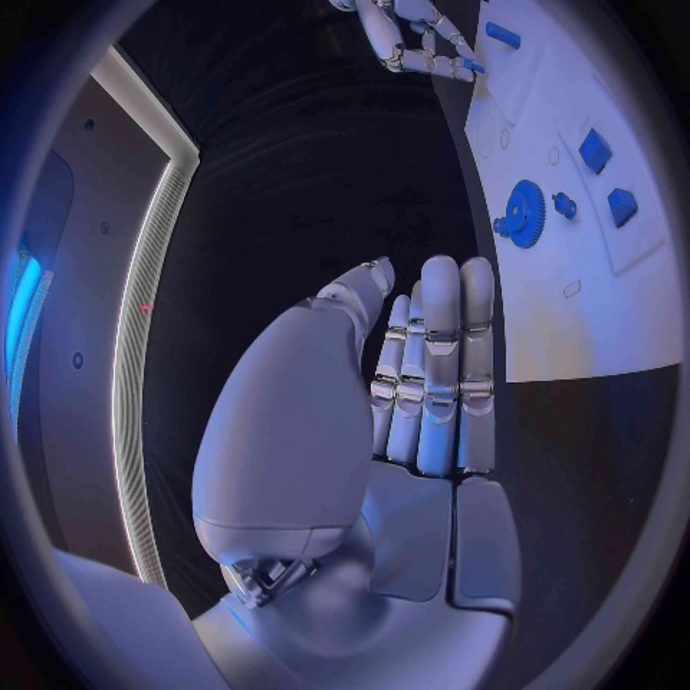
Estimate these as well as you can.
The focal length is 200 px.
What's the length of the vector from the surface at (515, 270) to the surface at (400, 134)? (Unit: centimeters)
~89.6 cm
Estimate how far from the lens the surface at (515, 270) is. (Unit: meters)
~0.186 m
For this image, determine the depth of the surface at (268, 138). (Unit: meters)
~0.903 m
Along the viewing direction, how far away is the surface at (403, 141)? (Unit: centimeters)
~69.2 cm
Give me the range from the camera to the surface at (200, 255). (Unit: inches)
~34.7 in
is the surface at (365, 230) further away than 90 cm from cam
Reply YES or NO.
NO
